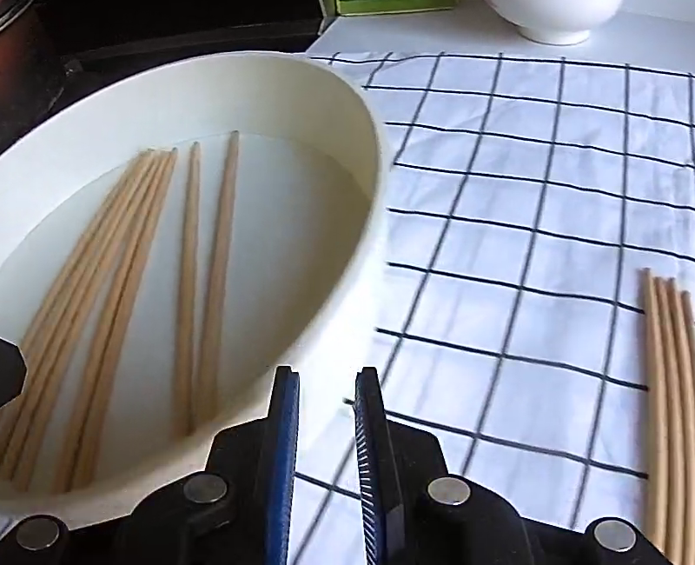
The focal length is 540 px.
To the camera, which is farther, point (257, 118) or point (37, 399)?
point (257, 118)

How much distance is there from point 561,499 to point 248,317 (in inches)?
6.09

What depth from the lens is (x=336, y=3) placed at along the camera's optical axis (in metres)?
0.505

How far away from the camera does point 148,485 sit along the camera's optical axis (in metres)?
0.135

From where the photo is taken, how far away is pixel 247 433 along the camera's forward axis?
9.5 centimetres

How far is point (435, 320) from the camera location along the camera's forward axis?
247 mm

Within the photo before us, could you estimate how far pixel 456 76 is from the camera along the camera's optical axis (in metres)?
0.360

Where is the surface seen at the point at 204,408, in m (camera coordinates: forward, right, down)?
(0.210, -0.058, 0.052)

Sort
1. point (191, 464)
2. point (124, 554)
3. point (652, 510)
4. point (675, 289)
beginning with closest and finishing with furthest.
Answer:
point (124, 554), point (191, 464), point (652, 510), point (675, 289)

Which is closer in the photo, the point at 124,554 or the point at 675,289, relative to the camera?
the point at 124,554

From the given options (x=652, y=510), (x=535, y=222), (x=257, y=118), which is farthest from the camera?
(x=257, y=118)

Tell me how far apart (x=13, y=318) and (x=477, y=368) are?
260 mm

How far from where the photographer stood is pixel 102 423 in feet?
0.702

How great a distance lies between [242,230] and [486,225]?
0.129 metres

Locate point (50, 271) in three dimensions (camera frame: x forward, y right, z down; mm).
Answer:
(295, -183, -6)

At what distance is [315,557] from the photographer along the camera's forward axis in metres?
0.186

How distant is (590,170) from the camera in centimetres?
28.7

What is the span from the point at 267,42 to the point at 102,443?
440 millimetres

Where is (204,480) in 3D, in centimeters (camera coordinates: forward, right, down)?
(7.8, -2.2, 3.1)

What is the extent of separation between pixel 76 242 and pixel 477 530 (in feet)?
1.019

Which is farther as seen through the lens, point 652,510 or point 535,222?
point 535,222

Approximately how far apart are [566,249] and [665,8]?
1.119ft

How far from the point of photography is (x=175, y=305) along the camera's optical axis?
25.3cm
